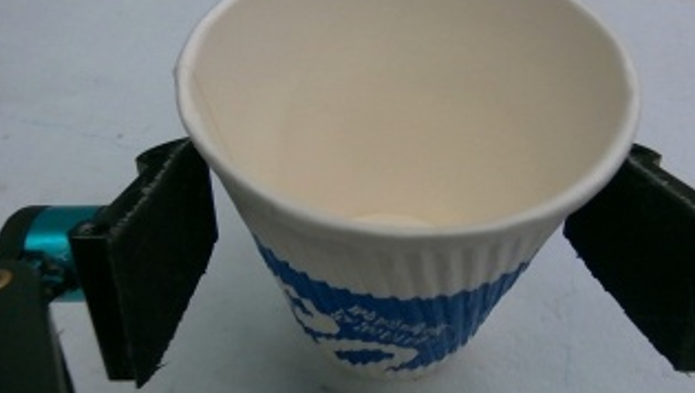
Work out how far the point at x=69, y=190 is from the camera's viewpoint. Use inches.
7 inches
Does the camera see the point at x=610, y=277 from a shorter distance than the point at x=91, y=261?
no
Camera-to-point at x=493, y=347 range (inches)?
6 inches
